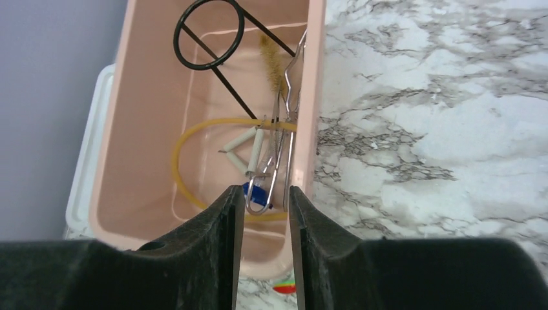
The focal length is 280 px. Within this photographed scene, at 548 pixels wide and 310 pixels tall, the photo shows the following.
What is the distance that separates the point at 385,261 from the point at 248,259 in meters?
0.198

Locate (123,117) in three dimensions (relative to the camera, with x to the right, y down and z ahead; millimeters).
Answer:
(-159, -41, 291)

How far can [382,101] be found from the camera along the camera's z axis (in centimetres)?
33.8

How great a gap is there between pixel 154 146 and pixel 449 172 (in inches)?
13.20

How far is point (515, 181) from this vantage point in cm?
28.3

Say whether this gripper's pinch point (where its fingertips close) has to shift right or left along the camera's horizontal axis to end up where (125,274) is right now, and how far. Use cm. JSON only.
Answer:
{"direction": "left", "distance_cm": 1.7}

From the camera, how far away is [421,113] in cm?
32.2

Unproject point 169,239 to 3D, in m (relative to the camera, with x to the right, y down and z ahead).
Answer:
(-0.030, 0.023, 0.079)

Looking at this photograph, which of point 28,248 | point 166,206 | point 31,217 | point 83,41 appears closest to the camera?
point 28,248

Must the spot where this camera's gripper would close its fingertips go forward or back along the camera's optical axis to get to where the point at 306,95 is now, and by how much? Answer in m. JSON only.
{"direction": "forward", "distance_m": 0.066}

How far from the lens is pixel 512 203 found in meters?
0.281

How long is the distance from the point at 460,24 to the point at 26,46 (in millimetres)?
603

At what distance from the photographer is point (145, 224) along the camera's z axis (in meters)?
0.306

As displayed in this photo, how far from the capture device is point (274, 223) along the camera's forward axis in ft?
1.127

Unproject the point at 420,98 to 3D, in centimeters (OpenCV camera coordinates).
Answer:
(16.9, -6.8, 32.5)

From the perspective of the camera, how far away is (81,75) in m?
0.499

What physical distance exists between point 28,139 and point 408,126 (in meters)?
0.562

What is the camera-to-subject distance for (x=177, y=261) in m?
0.053

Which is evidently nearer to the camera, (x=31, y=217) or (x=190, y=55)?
(x=190, y=55)

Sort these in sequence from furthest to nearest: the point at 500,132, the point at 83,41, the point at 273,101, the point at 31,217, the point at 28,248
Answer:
the point at 83,41, the point at 31,217, the point at 273,101, the point at 500,132, the point at 28,248

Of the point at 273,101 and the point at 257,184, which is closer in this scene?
the point at 257,184

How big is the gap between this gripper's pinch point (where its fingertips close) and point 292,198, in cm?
2.8

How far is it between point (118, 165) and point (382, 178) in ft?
0.949

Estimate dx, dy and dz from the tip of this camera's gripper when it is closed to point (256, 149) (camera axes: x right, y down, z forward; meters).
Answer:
(-0.017, -0.028, 0.193)

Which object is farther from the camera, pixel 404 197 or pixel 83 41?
pixel 83 41

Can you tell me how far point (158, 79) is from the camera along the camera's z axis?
1.086 feet

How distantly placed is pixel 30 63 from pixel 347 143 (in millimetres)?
493
